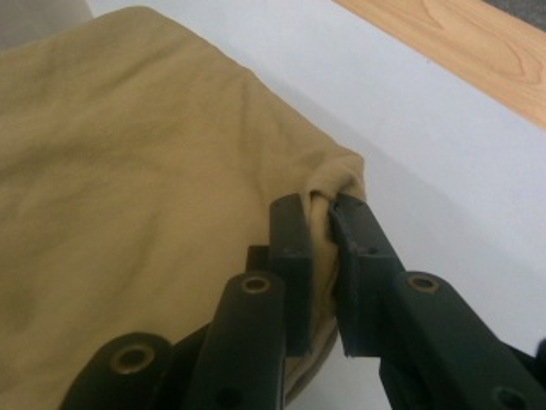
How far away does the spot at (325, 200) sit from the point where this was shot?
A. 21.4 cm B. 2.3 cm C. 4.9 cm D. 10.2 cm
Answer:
D.
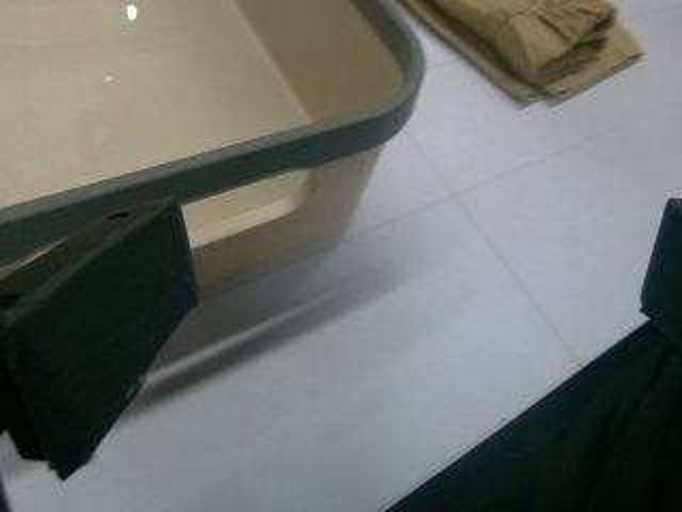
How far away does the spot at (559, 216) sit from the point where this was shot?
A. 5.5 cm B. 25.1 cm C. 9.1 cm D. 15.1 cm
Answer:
B.
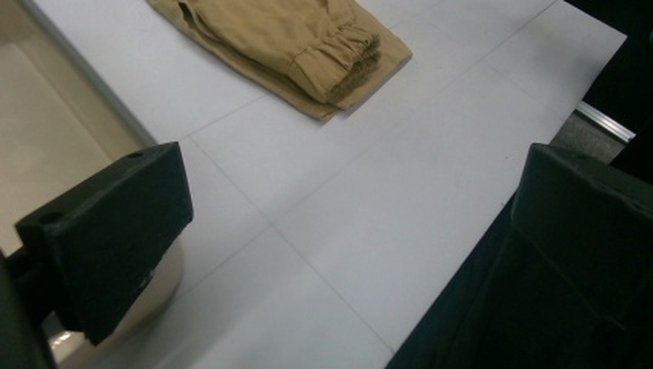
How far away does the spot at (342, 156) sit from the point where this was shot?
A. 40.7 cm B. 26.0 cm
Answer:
B.
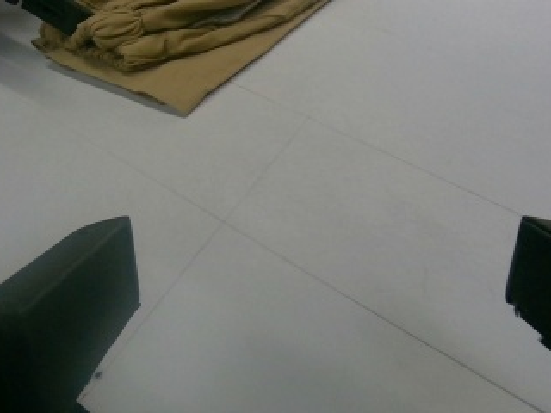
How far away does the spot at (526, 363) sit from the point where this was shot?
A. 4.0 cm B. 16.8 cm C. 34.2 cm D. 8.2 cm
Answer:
B.
